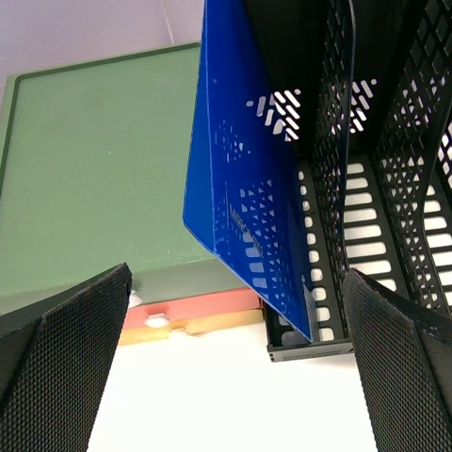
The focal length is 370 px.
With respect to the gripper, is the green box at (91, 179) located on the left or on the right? Left.
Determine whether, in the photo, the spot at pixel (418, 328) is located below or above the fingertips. Below.
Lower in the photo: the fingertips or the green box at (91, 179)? The fingertips.
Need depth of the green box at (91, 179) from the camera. 10.5 inches.
